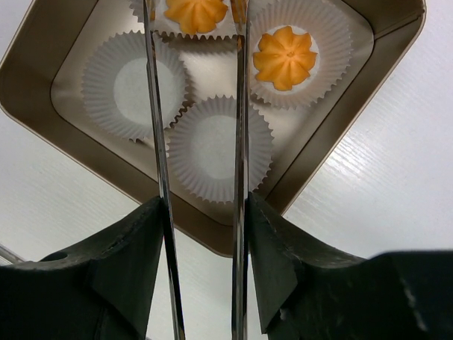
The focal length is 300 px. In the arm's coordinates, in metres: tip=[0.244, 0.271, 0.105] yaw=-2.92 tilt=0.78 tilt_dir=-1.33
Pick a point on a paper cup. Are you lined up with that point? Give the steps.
Paper cup: pixel (201, 151)
Spot straight below the gripper: (211, 180)
Offset right in the image ≈ -0.006 m
Offset up in the image ≈ 0.022 m
Image right, in the arm's axes = (cos(yaw), sin(yaw)) = (cos(-2.92), sin(-2.92)) = (-0.976, -0.220)
Image up, in the arm's axes = (-sin(yaw), cos(yaw)) = (0.220, -0.976)
Move = offset right × image right + offset up × image up = -0.006 × (-0.976, -0.220) + 0.022 × (0.220, -0.976) = (0.011, -0.020) m
Goal = tip + move = (0.244, 0.271) + (0.011, -0.020) = (0.255, 0.251) m
Length of the move = √(0.011² + (-0.020)²) = 0.023 m
Lined up (within 0.02 m)? 0.023 ≥ 0.02, so no
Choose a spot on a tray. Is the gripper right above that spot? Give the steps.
Tray: pixel (72, 16)
Spot straight below the gripper: (211, 180)
Offset right in the image ≈ -0.090 m
Offset up in the image ≈ 0.114 m
Image right, in the arm's axes = (cos(yaw), sin(yaw)) = (cos(-2.92), sin(-2.92)) = (-0.976, -0.220)
Image up, in the arm's axes = (-sin(yaw), cos(yaw)) = (0.220, -0.976)
Move = offset right × image right + offset up × image up = -0.090 × (-0.976, -0.220) + 0.114 × (0.220, -0.976) = (0.113, -0.091) m
Goal = tip + move = (0.244, 0.271) + (0.113, -0.091) = (0.357, 0.180) m
Length of the move = √(0.113² + (-0.091)²) = 0.145 m
Lined up (within 0.02 m)? 0.145 ≥ 0.02, so no
